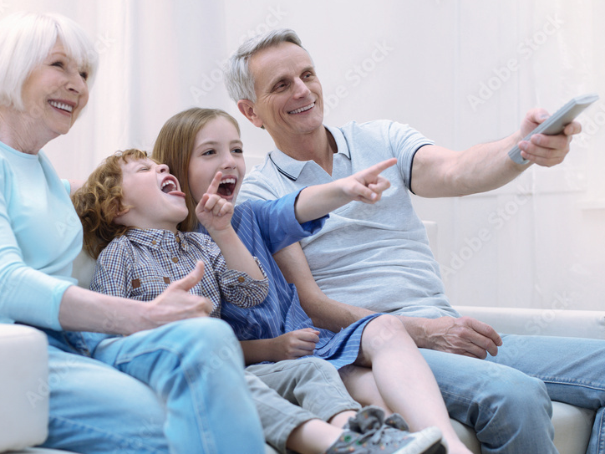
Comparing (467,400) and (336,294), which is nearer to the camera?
(467,400)

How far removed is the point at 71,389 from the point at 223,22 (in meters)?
1.68

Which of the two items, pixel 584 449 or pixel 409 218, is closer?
pixel 584 449

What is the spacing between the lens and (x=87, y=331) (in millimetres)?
1124

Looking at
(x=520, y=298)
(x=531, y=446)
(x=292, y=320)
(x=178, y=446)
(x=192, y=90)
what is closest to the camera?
(x=178, y=446)

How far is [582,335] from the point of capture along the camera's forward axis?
170cm

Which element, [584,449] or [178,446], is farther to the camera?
[584,449]

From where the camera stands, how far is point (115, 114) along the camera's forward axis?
2.24m

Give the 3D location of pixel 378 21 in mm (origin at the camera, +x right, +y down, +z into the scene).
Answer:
(322, -876, 3053)

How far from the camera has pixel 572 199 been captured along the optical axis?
271cm

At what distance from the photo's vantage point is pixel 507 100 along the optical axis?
2.96 m

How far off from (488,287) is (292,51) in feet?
5.16

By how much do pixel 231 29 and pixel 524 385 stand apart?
5.61 ft

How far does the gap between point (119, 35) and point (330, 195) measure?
113cm

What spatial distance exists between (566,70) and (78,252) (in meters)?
2.08

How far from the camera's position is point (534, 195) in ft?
9.18

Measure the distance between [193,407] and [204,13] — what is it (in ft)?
5.70

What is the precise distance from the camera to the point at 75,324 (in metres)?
1.07

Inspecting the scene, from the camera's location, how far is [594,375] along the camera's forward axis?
1472 mm

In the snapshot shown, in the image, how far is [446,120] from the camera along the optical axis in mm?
3146

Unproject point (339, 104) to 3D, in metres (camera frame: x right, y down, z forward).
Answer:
(0.15, -0.51, 2.99)

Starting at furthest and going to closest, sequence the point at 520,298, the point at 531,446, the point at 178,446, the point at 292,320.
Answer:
the point at 520,298 → the point at 292,320 → the point at 531,446 → the point at 178,446

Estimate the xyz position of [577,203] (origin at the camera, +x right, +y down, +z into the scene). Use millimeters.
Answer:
(1023, -88, 2693)
